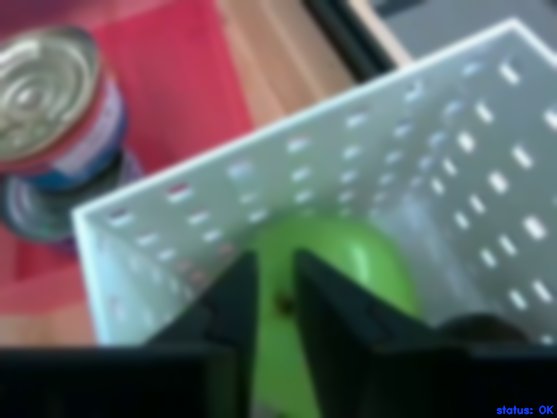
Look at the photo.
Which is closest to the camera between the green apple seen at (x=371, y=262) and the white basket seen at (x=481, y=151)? The green apple
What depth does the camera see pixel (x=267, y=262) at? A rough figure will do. ~0.13 m
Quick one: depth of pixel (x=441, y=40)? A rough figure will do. ~1.34 m
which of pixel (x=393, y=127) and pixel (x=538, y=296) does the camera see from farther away Pixel (x=538, y=296)
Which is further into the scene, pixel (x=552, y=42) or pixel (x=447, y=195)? Pixel (x=552, y=42)
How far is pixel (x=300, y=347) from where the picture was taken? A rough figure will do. ~0.11 m
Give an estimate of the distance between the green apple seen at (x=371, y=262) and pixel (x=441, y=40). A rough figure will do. ~1.46 m
